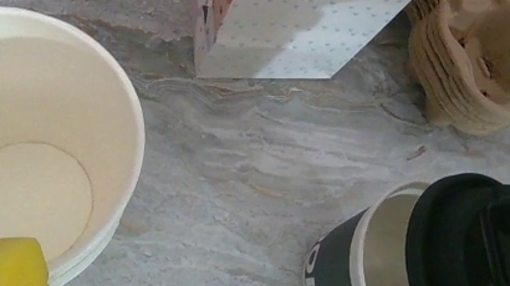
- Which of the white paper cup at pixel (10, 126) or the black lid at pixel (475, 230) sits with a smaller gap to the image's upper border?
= the white paper cup
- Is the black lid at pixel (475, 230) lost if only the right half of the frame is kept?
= no
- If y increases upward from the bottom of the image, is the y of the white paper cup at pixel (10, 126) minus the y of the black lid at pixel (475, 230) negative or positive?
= positive
